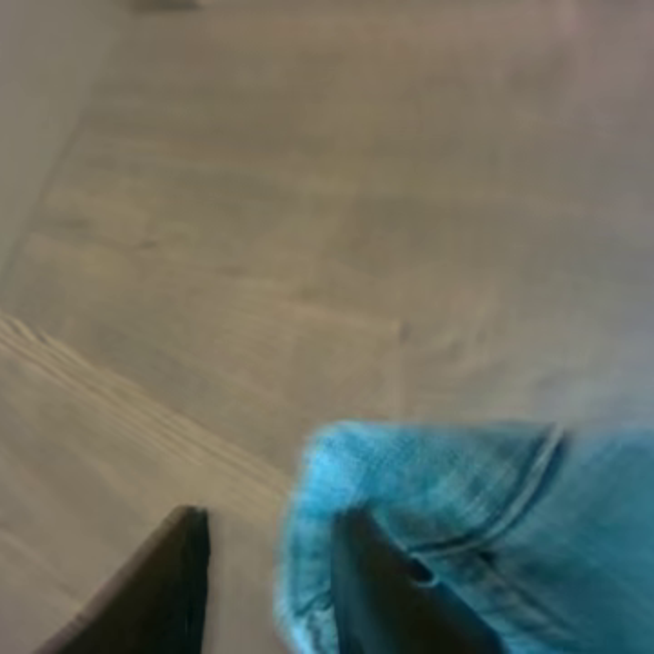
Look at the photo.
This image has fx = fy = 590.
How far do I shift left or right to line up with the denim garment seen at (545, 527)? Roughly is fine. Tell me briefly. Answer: Maybe 13cm right.
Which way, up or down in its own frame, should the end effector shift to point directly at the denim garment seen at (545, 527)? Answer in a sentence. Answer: Move the gripper down.
